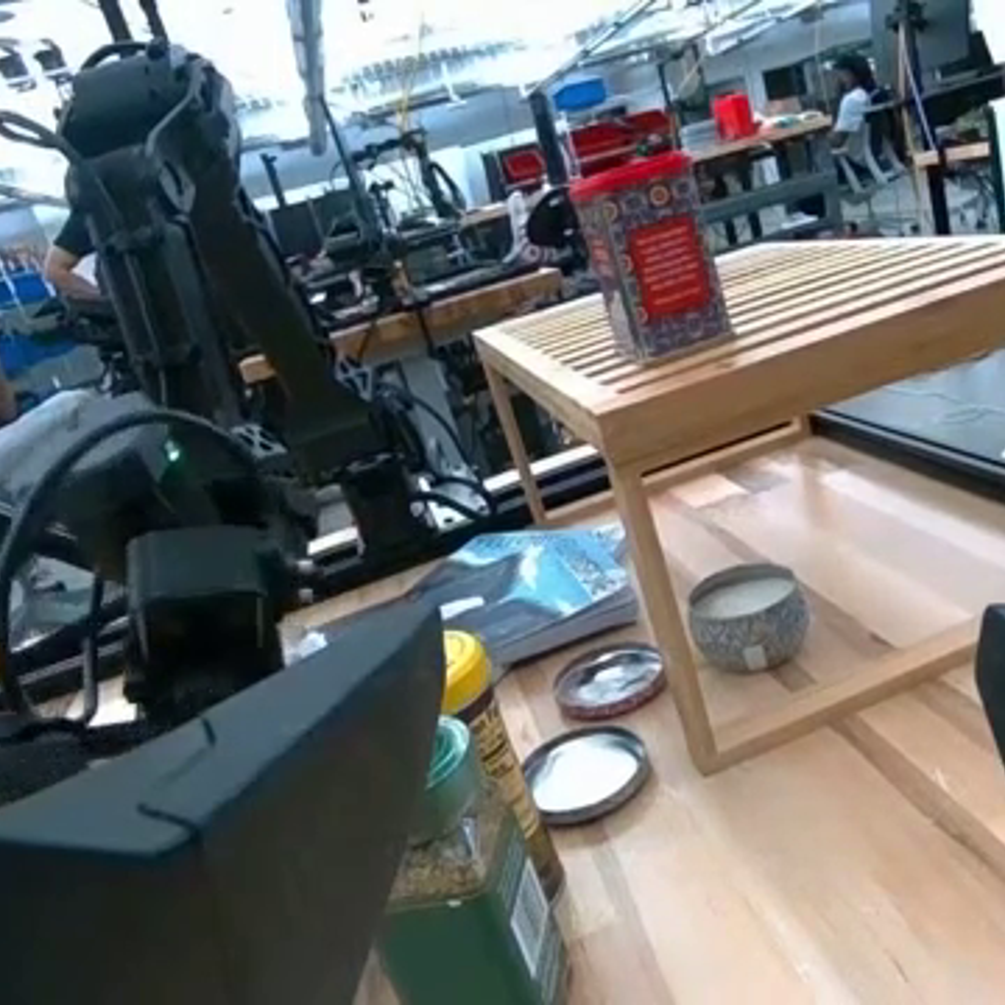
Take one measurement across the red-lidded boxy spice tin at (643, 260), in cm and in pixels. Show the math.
Physical span ≈ 4.9 cm
Opposite edges: (596, 273), (704, 244)
Span in the image = sqrt((704 - 596)^2 + (273 - 244)^2) = 112 px
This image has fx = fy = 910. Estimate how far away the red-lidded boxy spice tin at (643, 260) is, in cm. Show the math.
Distance = focal length * physical span / span in the image = 910 * 4.9 / 112 = 39.8 cm
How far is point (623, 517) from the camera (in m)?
0.358
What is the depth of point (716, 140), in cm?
436.6
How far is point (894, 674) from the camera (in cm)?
41.0
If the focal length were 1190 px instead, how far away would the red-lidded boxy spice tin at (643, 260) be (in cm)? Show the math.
Distance = focal length * physical span / span in the image = 1190 * 4.9 / 112 = 52.1 cm
